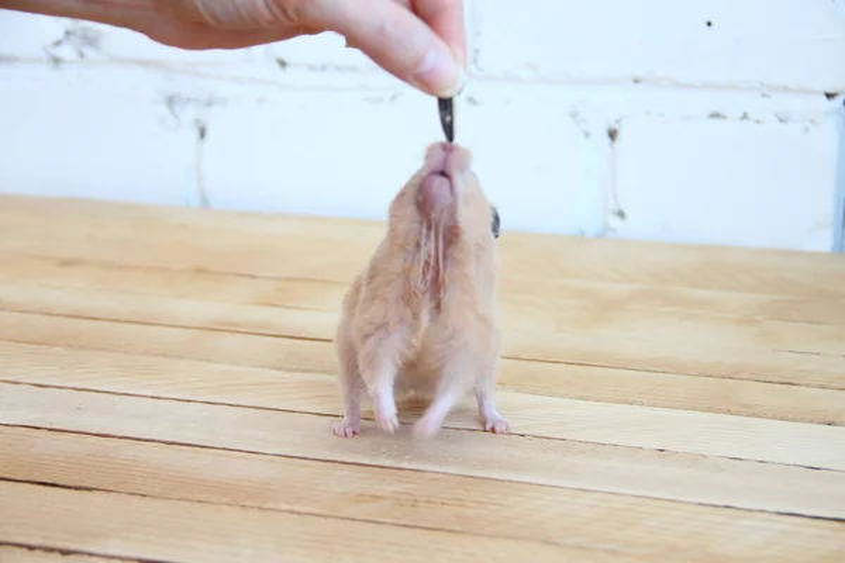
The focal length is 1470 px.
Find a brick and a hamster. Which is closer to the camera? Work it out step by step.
Brick: at (392, 148), depth ≈ 87.1 cm
Hamster: at (427, 303), depth ≈ 54.0 cm
Compare the depths: 54.0 < 87.1
Closer: hamster
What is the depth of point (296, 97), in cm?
87.3
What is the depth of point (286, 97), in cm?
87.5
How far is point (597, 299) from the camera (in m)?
0.719
